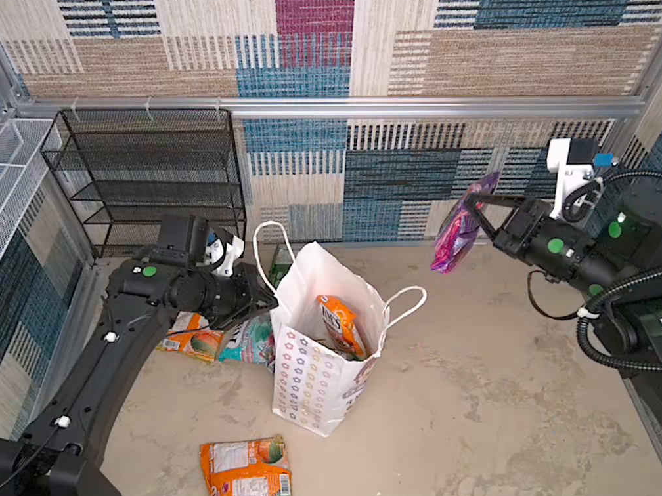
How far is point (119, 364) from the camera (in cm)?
49.6
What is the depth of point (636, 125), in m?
1.009
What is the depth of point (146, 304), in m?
0.541
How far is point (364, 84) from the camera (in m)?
0.963
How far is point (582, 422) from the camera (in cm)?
94.9
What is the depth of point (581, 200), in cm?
55.1
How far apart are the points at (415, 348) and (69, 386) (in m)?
0.732
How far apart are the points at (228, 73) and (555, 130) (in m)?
0.693
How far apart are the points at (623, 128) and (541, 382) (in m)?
0.546
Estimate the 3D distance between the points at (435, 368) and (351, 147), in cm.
50.4
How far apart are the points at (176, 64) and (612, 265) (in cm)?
79.6
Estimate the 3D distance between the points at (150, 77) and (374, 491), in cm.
85.4
